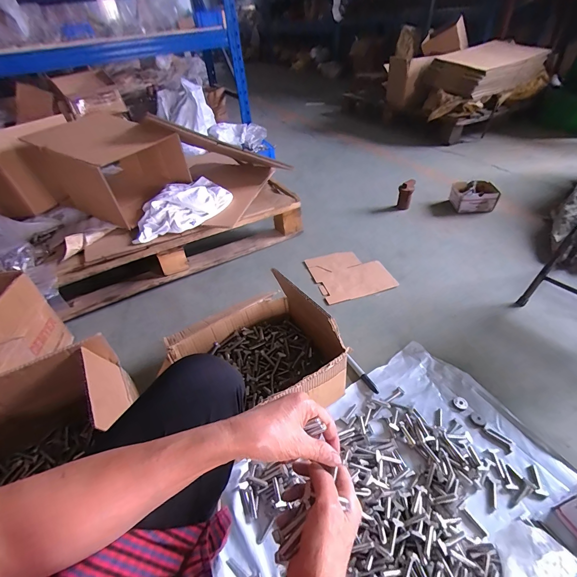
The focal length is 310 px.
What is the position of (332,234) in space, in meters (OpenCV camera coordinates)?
(0.191, -0.235, 1.342)

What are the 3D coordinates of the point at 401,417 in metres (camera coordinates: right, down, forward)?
(0.257, 0.294, 0.699)

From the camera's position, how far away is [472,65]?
2095 millimetres

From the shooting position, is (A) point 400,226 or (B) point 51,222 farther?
(A) point 400,226

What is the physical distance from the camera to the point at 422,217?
142.9 cm

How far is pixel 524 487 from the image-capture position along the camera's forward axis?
589 mm

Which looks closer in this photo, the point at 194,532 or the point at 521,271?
the point at 194,532

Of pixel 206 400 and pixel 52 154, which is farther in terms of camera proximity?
pixel 52 154

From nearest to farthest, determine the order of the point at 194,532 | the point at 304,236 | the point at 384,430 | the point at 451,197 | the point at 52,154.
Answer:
the point at 194,532 → the point at 384,430 → the point at 52,154 → the point at 304,236 → the point at 451,197

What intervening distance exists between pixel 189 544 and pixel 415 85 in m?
2.792

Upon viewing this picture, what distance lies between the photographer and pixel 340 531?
0.891 feet

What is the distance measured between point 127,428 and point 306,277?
853 mm

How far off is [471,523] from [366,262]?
803 mm

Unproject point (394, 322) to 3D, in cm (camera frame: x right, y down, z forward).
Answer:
(32.0, 10.2, 93.1)

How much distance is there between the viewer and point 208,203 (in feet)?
3.693

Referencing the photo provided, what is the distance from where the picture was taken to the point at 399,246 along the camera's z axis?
1.270m

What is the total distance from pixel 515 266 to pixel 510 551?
2.956 ft

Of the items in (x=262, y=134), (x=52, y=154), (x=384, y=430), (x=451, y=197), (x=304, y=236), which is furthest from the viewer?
(x=262, y=134)

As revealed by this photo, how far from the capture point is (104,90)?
74.65 inches

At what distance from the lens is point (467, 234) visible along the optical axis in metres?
1.316

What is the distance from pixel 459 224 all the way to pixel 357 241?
49.5 centimetres

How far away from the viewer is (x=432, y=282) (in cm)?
108.5

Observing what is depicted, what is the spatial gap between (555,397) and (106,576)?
0.907 metres
